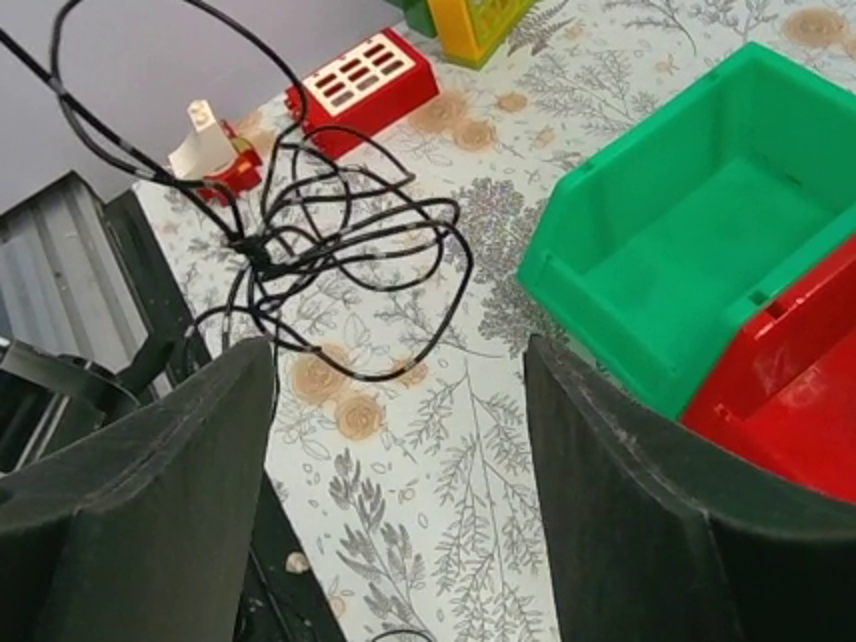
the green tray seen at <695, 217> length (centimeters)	18.2
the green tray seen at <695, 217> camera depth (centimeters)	46.7
